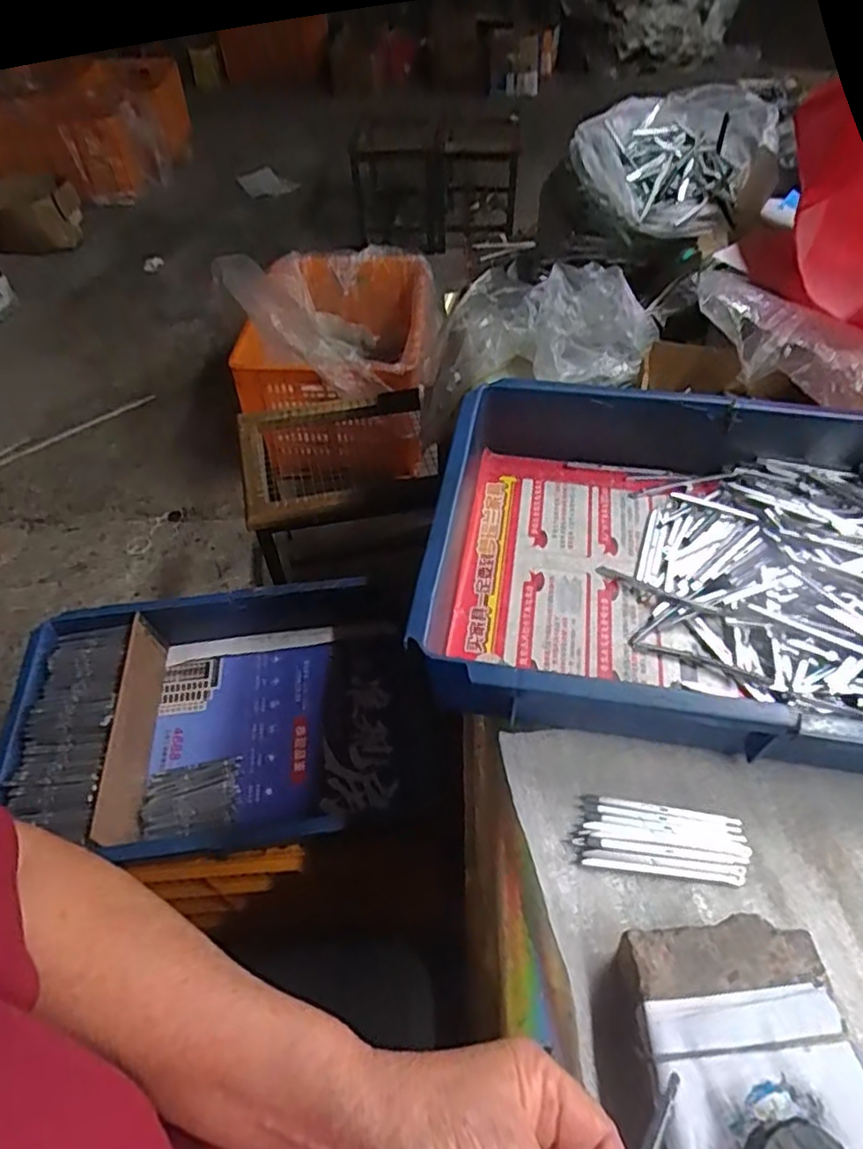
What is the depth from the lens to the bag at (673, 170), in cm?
67.4
